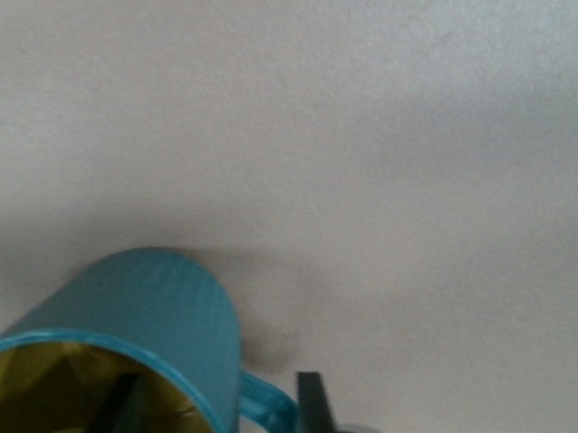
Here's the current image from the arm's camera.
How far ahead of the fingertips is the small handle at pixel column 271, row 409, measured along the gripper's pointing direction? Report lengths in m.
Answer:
0.012 meters
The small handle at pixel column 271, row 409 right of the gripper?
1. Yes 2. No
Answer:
1
